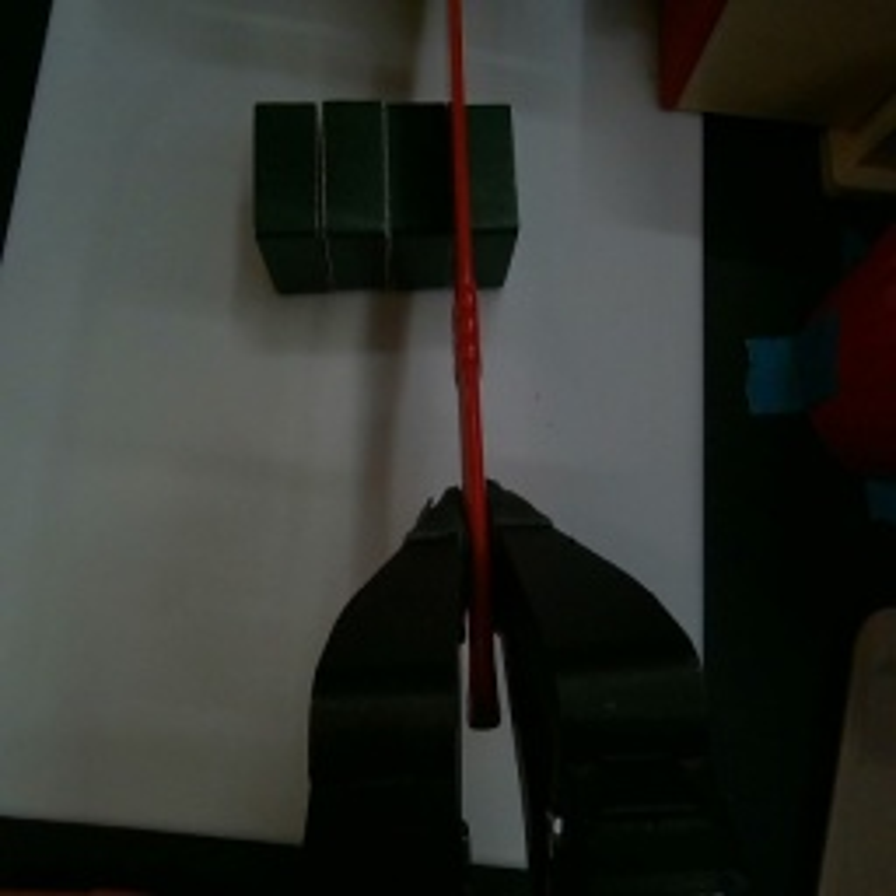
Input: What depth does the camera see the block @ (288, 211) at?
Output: 7.2 inches
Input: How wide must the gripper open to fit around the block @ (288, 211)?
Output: 0.8 inches
